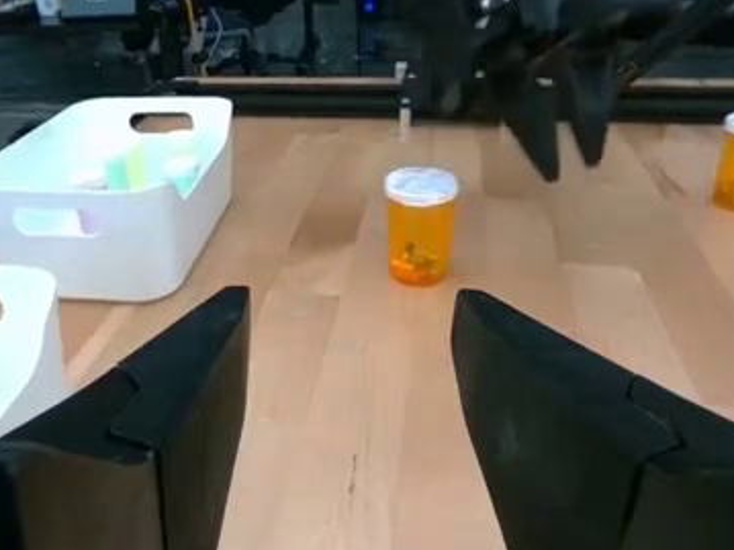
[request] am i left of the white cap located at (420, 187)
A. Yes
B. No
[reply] A
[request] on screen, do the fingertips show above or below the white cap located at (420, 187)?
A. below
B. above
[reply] A
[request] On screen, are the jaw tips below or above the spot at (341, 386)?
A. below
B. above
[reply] B
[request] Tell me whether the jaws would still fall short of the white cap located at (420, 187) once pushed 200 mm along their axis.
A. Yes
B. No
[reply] A
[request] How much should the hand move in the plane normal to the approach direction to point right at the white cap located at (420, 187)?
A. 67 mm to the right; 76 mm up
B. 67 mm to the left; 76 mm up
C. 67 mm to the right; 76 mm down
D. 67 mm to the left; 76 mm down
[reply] C
